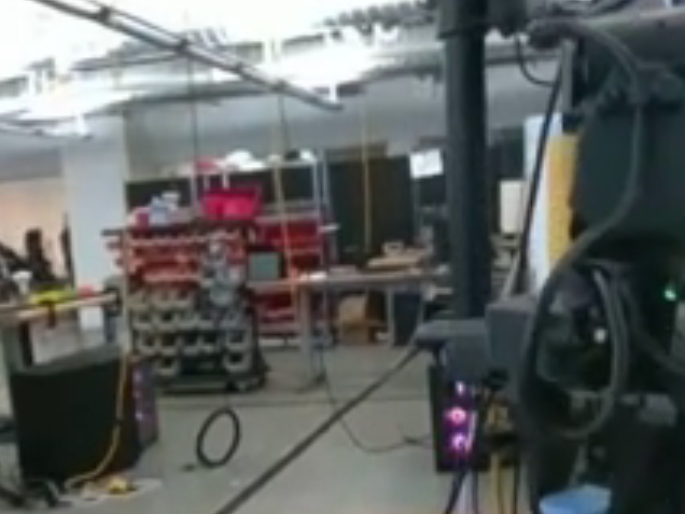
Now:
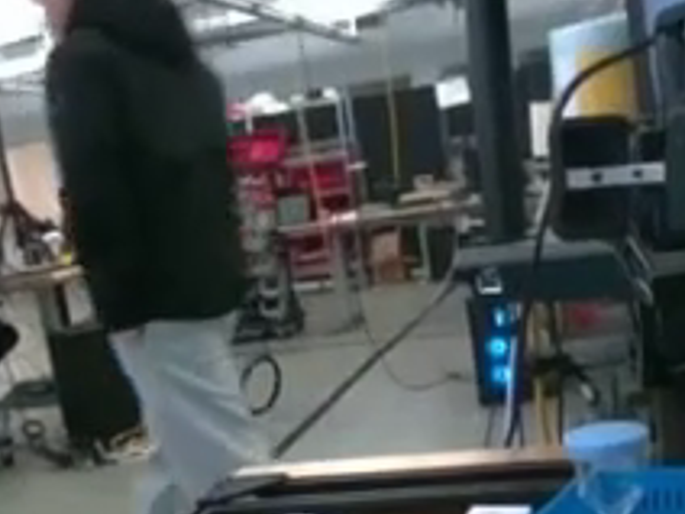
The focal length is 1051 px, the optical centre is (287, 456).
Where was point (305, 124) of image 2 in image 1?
[280, 183]
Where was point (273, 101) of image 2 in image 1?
[250, 159]
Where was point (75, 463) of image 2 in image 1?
[28, 504]
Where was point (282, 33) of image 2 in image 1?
[264, 94]
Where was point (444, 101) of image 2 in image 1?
[417, 172]
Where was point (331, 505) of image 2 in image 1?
out of view
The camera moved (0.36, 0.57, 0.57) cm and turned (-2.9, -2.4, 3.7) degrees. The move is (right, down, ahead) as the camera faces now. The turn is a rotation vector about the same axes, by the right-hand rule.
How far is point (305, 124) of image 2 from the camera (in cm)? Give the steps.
Match in image 1: (280, 183)
Lens distortion: small
Without the rotation = (280, 183) rotated by (2.9, 2.4, -3.7) degrees = (305, 125)
Disparity in y = 125 - 124 = 1 px, too small to triangulate
Depth by eye ≈ 513.8 cm
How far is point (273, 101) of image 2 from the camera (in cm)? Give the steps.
Match in image 1: (250, 159)
Lens distortion: small
Without the rotation = (250, 159) rotated by (2.9, 2.4, -3.7) degrees = (273, 103)
Disparity in y = 103 - 101 = 2 px, too small to triangulate
Depth by eye ≈ 515.4 cm
